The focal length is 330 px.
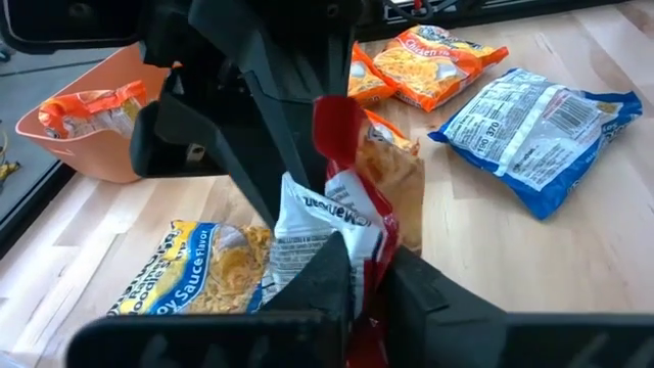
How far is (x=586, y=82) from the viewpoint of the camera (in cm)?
32.4

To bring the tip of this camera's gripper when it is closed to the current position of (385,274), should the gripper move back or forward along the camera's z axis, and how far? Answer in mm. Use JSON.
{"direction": "back", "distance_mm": 31}

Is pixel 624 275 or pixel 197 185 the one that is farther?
pixel 197 185

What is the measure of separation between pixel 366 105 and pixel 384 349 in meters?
0.307

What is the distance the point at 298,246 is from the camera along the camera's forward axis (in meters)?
0.101

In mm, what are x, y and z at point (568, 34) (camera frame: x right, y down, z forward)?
(280, -179, 385)

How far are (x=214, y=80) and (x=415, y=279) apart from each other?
124 mm

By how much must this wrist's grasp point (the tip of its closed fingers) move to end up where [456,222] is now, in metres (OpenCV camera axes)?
(0.086, 0.008, 0.142)

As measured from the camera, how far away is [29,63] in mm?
3653

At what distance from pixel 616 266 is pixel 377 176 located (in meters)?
0.207

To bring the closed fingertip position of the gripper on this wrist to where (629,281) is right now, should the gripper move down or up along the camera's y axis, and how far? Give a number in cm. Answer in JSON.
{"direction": "down", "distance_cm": 3.8}

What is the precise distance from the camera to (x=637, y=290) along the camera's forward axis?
194 millimetres

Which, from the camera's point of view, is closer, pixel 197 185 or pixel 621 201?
pixel 621 201

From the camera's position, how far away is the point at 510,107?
26.9cm

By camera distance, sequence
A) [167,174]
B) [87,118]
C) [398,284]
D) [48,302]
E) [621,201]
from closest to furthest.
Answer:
[398,284] → [167,174] → [621,201] → [48,302] → [87,118]

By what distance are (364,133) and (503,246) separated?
0.612 ft

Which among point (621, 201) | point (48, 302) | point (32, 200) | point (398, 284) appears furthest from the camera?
point (32, 200)

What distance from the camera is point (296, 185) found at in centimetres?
10.1

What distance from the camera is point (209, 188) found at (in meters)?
0.339

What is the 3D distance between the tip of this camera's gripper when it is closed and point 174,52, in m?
0.114

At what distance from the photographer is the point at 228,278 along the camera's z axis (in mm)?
237

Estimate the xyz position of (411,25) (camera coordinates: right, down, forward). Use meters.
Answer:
(0.114, -0.227, 0.462)

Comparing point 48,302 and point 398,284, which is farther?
point 48,302

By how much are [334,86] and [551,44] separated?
0.390 meters

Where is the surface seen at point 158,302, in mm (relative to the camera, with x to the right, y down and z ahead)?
(-113, 76, 218)

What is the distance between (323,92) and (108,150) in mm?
320

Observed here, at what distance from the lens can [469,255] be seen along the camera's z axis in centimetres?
23.2
